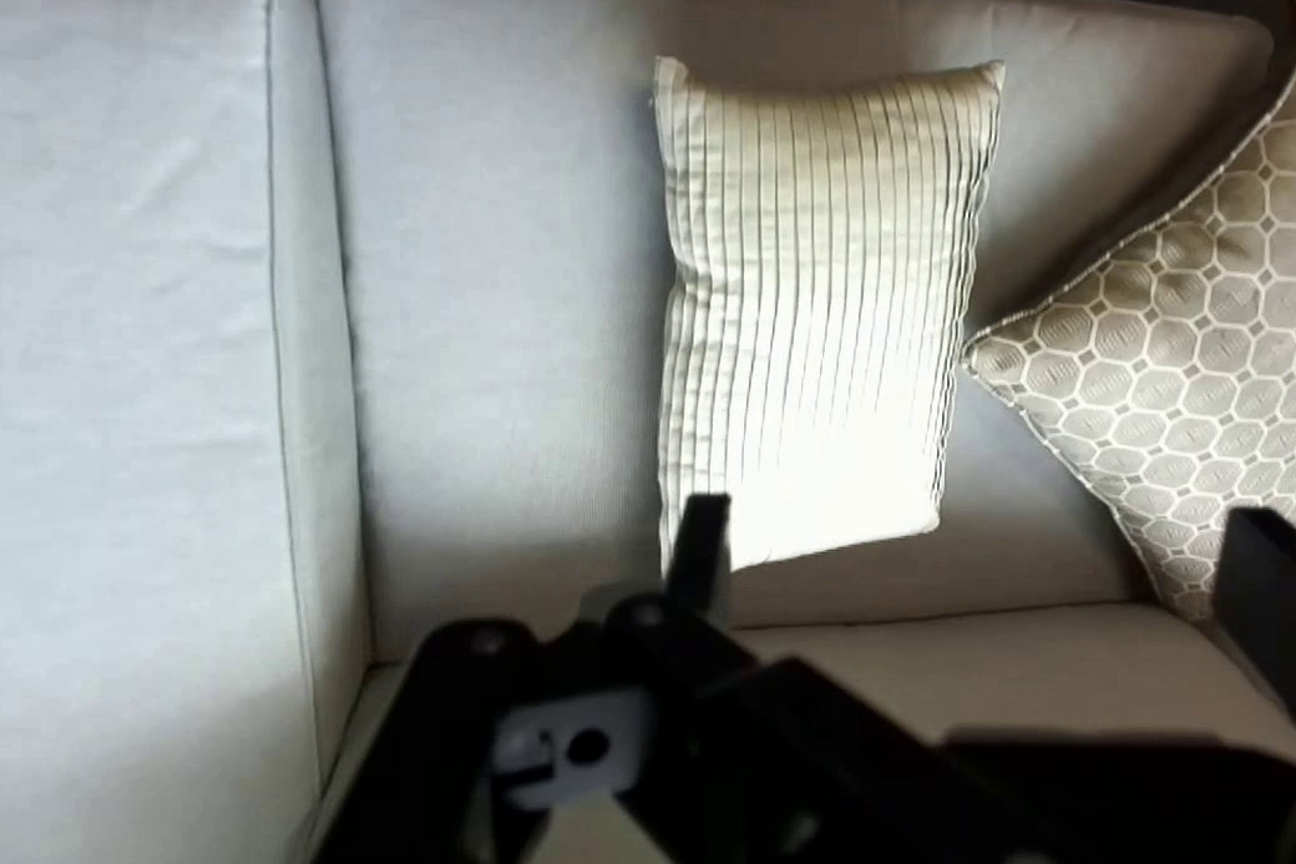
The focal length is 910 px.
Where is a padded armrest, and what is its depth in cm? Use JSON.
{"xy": [132, 435], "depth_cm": 64.0}
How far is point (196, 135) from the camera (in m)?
0.613
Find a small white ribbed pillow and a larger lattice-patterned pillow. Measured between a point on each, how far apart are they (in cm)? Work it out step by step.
Small white ribbed pillow: at (818, 313), depth ≈ 69.0 cm
Larger lattice-patterned pillow: at (1277, 324), depth ≈ 80.1 cm
Gap across the image ≈ 40.7 cm
Depth gap = 80.1 − 69.0 = 11.1 cm
Distance = √(gap across the image² + depth gap²) = √(40.7² + 11.1²) = 42.2 cm
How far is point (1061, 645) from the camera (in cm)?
94.5
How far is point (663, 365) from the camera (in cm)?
73.4
